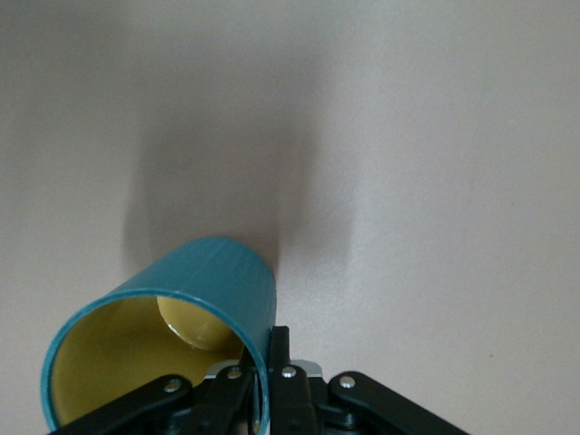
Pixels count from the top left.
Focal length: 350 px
1. What is the direct line distance between the cup at (173, 326) and the spot at pixel (420, 224)? Answer in centimetres.
15.7
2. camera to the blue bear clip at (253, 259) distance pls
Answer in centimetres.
Can't see any blue bear clip.
3. How distant is the spot at pixel (409, 197) from the spot at pixel (502, 159)? Answer in centimetres.
5.9
